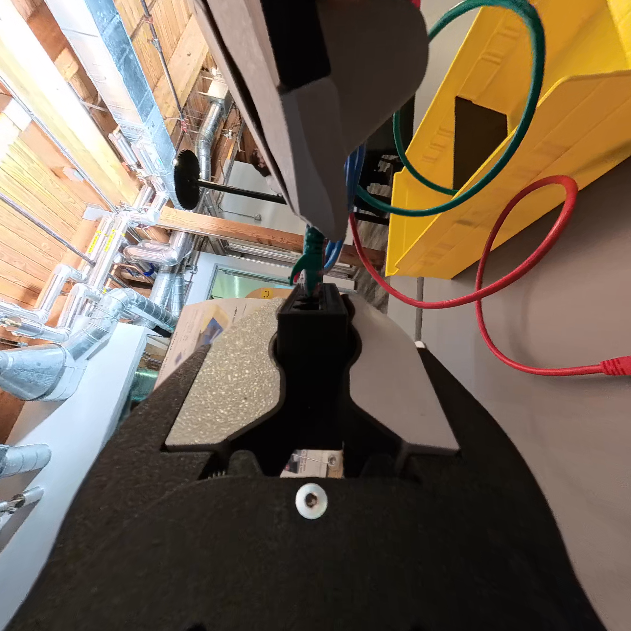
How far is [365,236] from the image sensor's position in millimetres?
4619

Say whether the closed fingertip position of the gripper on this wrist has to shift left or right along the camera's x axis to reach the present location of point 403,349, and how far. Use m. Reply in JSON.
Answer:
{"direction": "right", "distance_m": 0.032}

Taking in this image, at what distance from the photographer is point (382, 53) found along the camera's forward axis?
7.8 cm

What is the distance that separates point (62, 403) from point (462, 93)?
3371 millimetres

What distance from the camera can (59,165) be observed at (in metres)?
2.439

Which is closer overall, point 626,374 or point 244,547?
point 244,547

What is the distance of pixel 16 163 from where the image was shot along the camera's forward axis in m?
2.208

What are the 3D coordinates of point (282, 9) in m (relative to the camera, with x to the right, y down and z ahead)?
(-0.007, -0.066, 0.057)

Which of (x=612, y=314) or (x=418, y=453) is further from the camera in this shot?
(x=612, y=314)

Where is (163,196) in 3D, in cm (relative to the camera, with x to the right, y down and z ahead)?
(-164.6, -129.0, 286.7)

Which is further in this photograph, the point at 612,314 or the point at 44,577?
the point at 612,314

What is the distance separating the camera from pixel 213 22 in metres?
0.088

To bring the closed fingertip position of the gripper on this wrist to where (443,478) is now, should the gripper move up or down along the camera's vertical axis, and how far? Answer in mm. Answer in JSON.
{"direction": "down", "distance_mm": 43}

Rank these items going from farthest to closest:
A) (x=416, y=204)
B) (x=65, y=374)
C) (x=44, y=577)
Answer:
(x=65, y=374) > (x=416, y=204) > (x=44, y=577)

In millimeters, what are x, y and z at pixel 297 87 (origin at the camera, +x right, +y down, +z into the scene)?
(-5, -57, 66)

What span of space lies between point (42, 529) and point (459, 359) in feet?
11.078

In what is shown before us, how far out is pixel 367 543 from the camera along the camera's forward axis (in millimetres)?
44

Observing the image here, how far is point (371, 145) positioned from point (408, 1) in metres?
1.328

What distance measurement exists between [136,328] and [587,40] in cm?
318.2

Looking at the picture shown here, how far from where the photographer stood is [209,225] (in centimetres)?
309.2

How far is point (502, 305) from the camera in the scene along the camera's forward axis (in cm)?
30.5

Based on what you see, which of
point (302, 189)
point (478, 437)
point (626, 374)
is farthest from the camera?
point (626, 374)

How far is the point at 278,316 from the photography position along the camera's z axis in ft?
0.289

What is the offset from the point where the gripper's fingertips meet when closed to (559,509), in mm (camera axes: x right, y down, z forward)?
(191, 160, 62)

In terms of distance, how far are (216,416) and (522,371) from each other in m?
0.303

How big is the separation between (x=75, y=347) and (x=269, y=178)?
3.274 meters

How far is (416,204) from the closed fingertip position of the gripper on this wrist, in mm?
408
